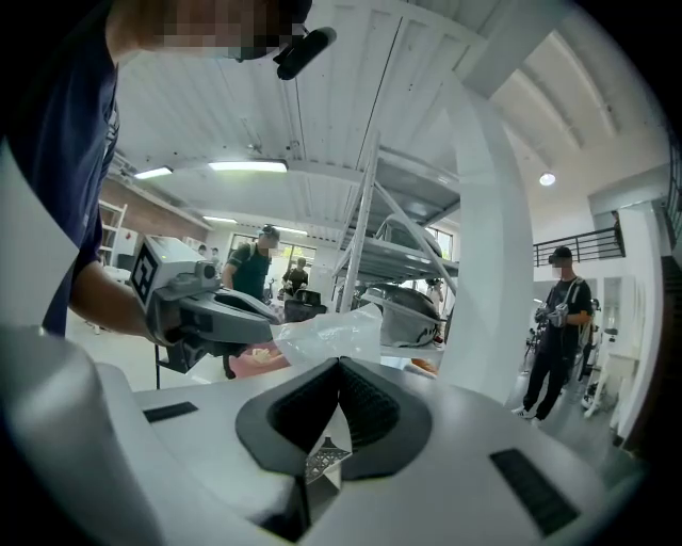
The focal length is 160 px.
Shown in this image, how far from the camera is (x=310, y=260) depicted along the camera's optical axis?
15.770ft

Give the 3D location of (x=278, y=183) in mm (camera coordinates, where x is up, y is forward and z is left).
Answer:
(1714, 2650, 1185)

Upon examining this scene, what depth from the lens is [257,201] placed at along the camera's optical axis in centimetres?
330.1

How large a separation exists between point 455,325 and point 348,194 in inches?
109.02

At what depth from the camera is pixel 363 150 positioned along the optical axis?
1.691 metres

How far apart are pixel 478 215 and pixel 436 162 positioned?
4.977 feet

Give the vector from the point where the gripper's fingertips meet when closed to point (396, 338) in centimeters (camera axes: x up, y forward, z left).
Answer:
(-20.9, 52.4, -23.5)

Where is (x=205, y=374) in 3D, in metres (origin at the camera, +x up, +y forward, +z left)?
(-1.168, 1.377, 1.621)

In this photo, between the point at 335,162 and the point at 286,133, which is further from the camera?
the point at 335,162

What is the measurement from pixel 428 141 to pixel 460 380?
192.4 cm

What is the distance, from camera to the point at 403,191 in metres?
0.876

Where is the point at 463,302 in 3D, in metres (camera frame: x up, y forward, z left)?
(-0.102, 0.535, -0.466)

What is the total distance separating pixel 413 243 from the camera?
0.781m

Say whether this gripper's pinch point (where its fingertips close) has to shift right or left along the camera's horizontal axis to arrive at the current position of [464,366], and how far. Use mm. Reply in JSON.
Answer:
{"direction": "right", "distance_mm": 436}

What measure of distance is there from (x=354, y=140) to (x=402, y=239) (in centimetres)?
160.2

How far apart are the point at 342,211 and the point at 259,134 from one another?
2187mm

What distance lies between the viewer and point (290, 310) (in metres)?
1.859

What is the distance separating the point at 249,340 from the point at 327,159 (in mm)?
2451

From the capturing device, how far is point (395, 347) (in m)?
0.623

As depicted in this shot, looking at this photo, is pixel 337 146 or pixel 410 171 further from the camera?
pixel 337 146

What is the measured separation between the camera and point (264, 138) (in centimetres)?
158.2

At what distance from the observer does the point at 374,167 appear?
24.23 inches

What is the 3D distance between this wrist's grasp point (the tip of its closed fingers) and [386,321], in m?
0.583

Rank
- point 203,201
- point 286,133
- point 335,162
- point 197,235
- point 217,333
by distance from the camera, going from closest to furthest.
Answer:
point 217,333
point 286,133
point 335,162
point 203,201
point 197,235

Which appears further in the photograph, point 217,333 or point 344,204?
point 344,204

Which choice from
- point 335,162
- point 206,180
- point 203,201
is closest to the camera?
point 335,162

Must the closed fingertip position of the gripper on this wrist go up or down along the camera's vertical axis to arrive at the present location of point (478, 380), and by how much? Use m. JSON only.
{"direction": "down", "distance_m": 0.277}
